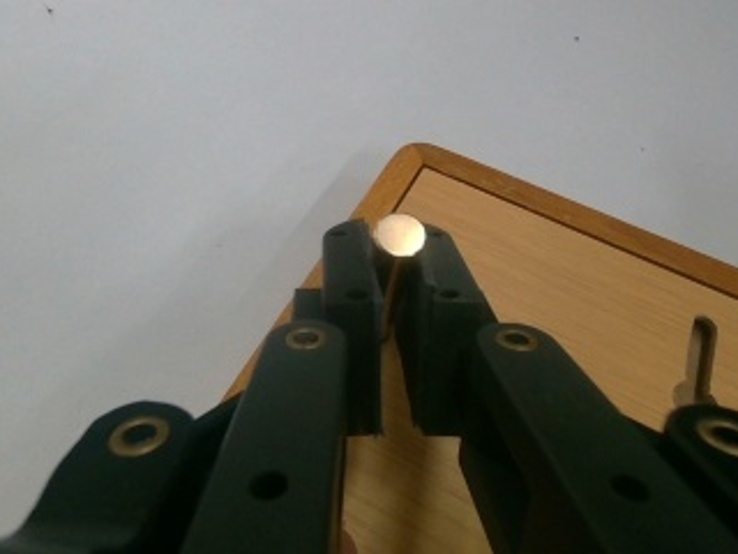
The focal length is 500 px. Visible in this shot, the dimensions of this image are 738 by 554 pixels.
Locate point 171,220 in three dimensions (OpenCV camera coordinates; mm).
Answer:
(-53, -15, 132)

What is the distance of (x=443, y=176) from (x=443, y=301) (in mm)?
68

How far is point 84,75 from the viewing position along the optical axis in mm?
143

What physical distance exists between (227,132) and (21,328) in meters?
0.077

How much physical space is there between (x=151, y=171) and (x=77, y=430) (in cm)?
7.0

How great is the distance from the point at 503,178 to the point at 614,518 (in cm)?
10.9

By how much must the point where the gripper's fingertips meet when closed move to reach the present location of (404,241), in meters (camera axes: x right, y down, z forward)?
(0.006, -0.002, -0.015)

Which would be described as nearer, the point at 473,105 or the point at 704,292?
the point at 704,292

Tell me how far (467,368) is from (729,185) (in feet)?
0.651

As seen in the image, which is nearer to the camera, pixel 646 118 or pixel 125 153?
pixel 125 153

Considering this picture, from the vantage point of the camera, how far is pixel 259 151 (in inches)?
5.89

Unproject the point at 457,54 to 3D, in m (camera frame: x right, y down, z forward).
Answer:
(0.035, -0.087, 0.197)

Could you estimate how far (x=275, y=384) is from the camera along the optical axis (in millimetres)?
64

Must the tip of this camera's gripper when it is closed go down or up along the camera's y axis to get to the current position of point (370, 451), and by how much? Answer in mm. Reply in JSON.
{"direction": "down", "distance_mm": 38}

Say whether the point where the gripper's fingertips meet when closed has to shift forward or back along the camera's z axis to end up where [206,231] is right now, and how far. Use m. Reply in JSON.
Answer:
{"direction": "forward", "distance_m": 0.025}

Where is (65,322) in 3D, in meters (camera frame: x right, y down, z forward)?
(-0.070, 0.010, 0.113)

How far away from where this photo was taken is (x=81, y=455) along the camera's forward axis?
0.183ft

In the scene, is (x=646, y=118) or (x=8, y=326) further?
(x=646, y=118)

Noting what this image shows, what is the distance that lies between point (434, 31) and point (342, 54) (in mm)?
45

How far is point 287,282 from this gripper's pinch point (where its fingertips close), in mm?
35

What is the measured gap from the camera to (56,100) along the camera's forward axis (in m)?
0.136

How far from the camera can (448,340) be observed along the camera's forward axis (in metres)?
0.078

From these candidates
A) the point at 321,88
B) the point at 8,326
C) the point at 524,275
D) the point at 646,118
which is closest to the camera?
the point at 8,326

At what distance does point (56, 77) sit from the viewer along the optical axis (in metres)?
0.139

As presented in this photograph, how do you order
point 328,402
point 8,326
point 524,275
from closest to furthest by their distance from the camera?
point 328,402 → point 8,326 → point 524,275

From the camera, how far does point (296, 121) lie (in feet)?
0.522

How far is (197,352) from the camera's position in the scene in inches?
4.69
